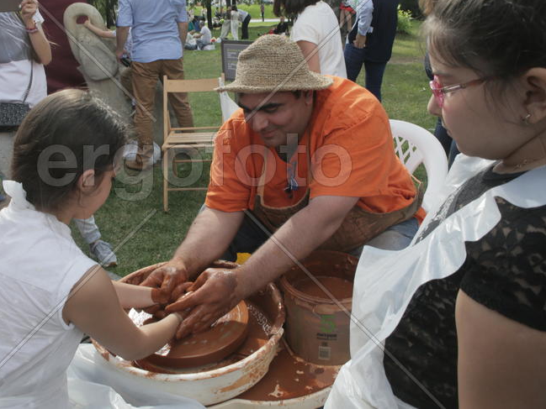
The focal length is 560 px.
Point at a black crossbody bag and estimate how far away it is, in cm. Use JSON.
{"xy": [8, 111], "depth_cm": 228.1}
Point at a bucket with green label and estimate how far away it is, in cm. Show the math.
Location: (320, 306)
Endpoints: (316, 364), (323, 250)
Apparent size = sqrt((323 - 316)^2 + (364 - 250)^2) = 114 px
Physical size ≈ 26.3 cm
Distance from the camera = focal length * physical size / apparent size = 560 * 26.3 / 114 = 129.2 cm
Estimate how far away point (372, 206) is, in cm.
158.5
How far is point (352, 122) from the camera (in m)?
1.53
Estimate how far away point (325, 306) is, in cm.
124.7
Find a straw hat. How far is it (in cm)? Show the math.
Location: (274, 69)
Endpoints: (214, 88), (331, 78)
Apparent size = sqrt((331 - 214)^2 + (88 - 78)^2) = 117 px
Physical size ≈ 31.9 cm
Distance from the camera = focal length * physical size / apparent size = 560 * 31.9 / 117 = 152.7 cm
